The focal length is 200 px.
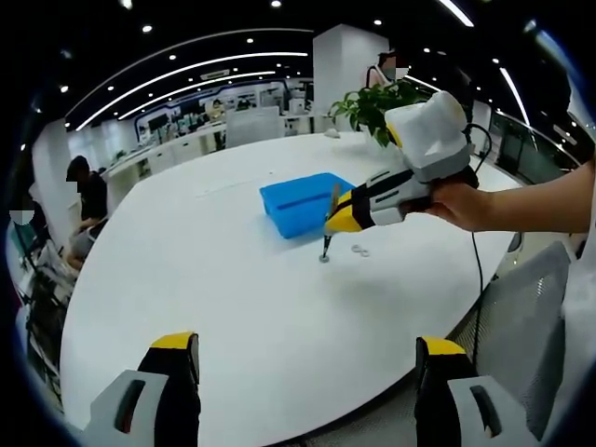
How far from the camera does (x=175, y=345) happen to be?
0.074 metres

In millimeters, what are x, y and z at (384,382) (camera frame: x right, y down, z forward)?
(80, 149, 156)

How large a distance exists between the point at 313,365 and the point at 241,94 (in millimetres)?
5739

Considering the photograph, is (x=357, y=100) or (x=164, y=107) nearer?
(x=357, y=100)

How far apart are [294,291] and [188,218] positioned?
13.26 inches

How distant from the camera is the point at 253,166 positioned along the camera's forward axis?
2.148 feet

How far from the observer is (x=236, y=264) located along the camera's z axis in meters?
0.295

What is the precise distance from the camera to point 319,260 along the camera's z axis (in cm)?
29.7

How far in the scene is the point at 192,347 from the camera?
80 millimetres

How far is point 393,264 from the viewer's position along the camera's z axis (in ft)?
0.933

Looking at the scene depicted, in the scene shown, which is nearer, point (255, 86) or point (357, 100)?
point (357, 100)

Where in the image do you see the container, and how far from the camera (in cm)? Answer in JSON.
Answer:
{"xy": [303, 201], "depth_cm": 42.4}

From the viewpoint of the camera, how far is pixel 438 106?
0.104 metres

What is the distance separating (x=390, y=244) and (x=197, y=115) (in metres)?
5.498

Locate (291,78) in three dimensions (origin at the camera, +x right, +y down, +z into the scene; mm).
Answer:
(-445, -4538, 4082)

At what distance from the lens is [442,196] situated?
0.507 feet

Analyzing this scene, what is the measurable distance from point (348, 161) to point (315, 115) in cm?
246.9

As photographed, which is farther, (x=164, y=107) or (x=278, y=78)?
(x=278, y=78)
